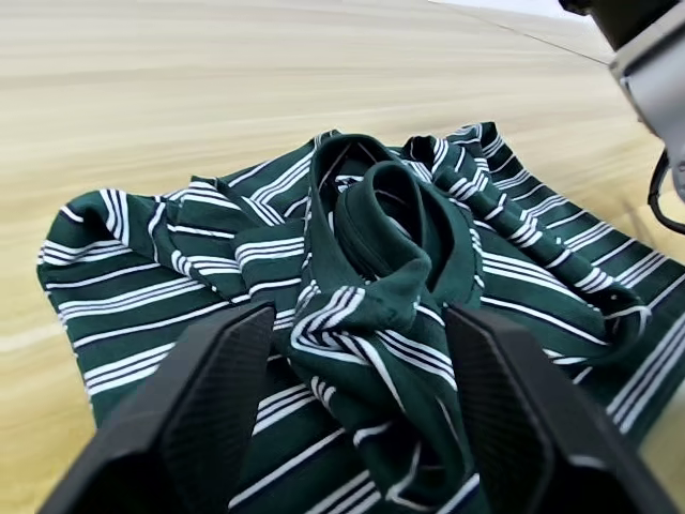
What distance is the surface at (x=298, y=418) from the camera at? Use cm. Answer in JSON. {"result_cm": 11.7}
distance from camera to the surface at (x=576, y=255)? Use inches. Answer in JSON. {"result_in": 7.4}
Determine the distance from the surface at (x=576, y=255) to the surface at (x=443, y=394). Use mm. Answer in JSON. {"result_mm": 140}
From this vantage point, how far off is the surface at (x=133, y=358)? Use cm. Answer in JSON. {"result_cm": 11.8}
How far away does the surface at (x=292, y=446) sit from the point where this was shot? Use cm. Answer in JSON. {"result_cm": 11.1}
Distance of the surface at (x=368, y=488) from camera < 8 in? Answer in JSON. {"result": true}
